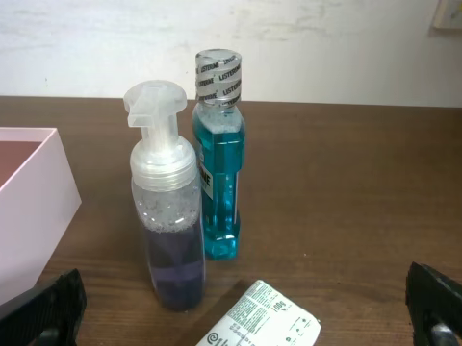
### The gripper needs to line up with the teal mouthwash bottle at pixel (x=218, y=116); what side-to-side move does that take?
1.1 centimeters left

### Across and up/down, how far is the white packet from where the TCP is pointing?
2.1 centimeters right, 10.5 centimeters down

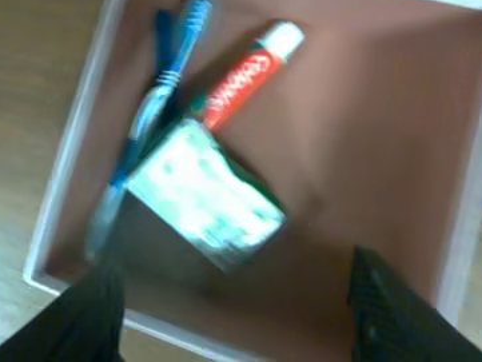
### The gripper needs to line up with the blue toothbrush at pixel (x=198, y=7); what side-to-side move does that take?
1.6 centimeters left

